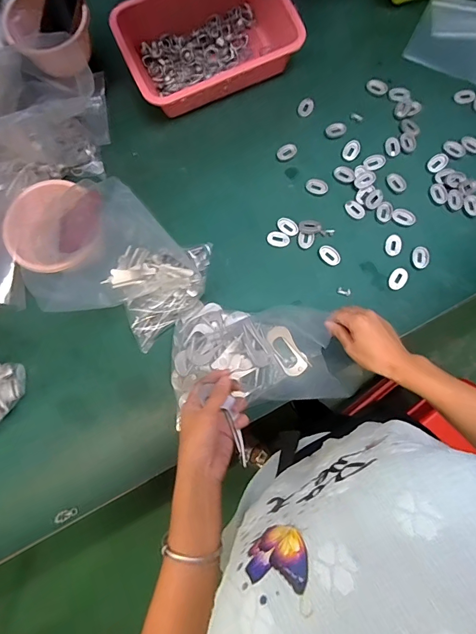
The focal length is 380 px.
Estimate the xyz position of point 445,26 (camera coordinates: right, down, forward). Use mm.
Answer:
(410, -574, 746)

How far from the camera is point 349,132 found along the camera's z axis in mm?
699

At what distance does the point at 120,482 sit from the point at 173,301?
29.4 centimetres

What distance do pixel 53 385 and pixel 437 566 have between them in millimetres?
604

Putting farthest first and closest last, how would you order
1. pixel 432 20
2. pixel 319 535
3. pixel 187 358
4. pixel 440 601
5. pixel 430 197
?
1. pixel 432 20
2. pixel 430 197
3. pixel 187 358
4. pixel 319 535
5. pixel 440 601

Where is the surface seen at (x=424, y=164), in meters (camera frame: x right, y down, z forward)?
(0.337, -0.275, 0.683)

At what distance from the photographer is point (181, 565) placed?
349 millimetres

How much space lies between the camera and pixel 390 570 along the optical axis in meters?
0.18

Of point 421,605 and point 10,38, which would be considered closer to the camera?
point 421,605

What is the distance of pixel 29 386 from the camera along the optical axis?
626 mm

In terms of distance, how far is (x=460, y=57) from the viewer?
74.2 centimetres

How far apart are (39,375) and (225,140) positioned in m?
0.54

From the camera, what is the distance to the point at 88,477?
60.0cm

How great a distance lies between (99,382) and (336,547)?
0.51 metres

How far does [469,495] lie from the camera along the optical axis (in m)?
0.19

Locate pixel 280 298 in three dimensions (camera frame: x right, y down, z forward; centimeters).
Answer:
(7.1, -3.0, 63.9)

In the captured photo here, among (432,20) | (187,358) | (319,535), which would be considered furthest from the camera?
(432,20)

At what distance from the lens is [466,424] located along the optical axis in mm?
396

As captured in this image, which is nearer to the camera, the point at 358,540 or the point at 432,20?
the point at 358,540

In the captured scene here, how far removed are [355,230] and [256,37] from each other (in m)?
0.46

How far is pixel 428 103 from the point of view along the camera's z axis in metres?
0.71

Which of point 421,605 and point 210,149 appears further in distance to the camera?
point 210,149

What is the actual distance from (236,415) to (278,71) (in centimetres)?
63.5
